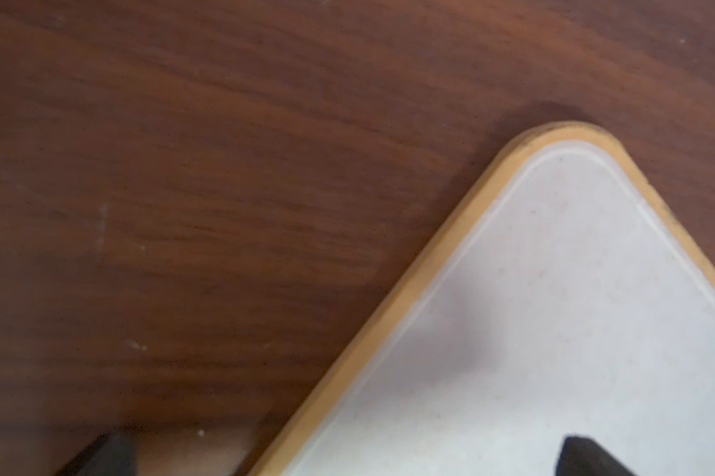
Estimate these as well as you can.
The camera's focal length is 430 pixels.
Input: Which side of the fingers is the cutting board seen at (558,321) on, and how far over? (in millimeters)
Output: right: 61 mm
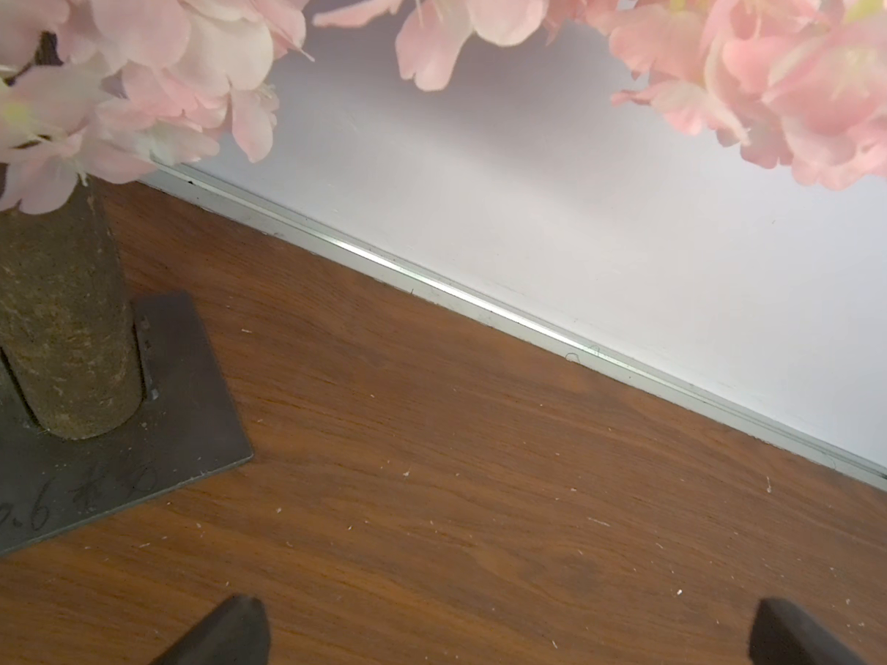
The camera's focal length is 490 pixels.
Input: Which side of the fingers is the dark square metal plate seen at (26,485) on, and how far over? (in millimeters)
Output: left: 271 mm
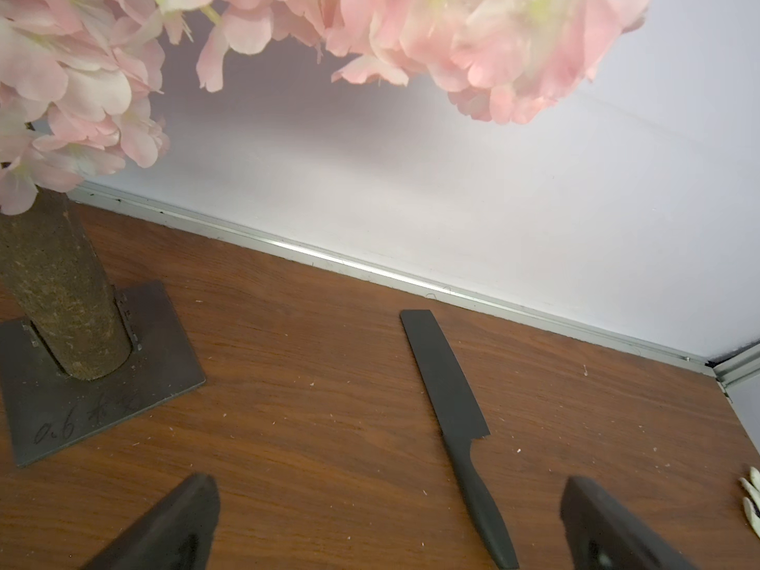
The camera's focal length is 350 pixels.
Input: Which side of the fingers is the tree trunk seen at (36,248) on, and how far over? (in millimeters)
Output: left: 213 mm
